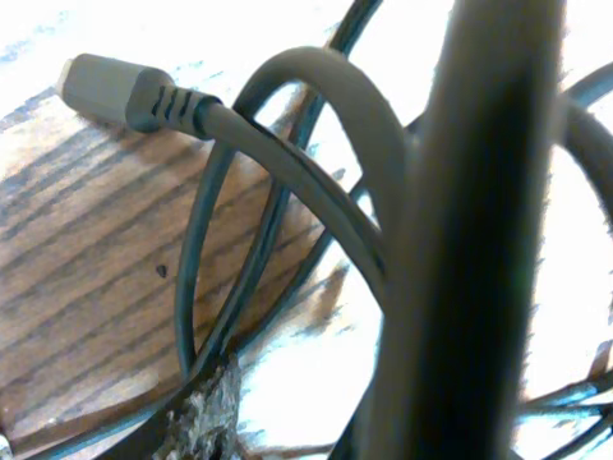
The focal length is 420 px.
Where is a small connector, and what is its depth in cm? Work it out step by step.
Location: (119, 91)
Endpoints: (128, 127), (145, 66)
Apparent size = √((145 − 128)² + (127 − 66)²) = 63 px
True size ≈ 1.2 cm
Depth = focal length × true size ÷ apparent size = 420 × 1.2 ÷ 63 = 8.0 cm
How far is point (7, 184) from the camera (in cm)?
8.8
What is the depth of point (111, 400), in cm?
10.0
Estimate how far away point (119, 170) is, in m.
0.092
